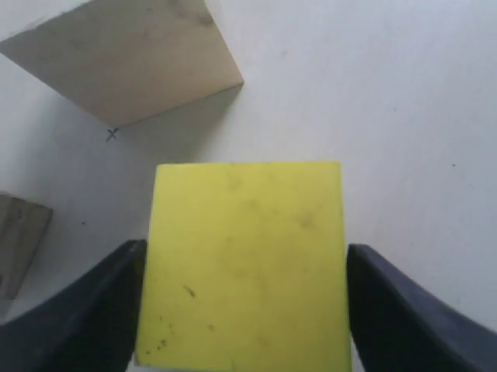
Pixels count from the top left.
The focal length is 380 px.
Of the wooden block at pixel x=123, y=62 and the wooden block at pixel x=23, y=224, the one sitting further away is the wooden block at pixel x=23, y=224.
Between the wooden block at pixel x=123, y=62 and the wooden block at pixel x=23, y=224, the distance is 9.9cm.
